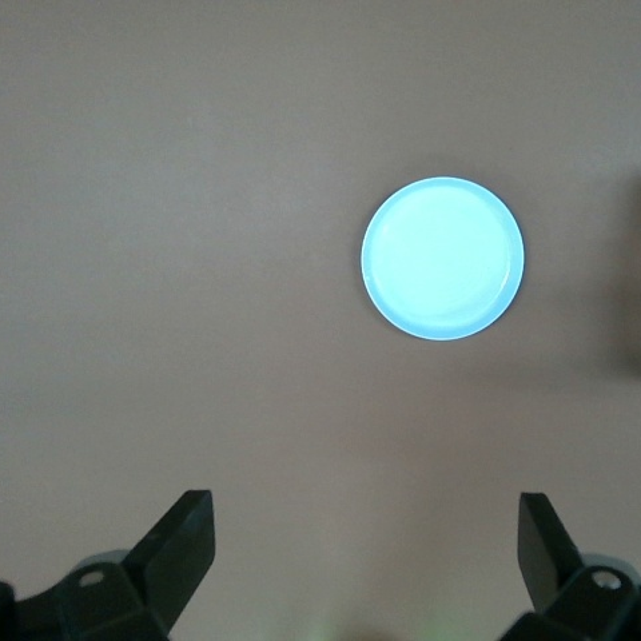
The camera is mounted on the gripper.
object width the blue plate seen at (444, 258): 0.187m
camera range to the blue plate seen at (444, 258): 0.602m
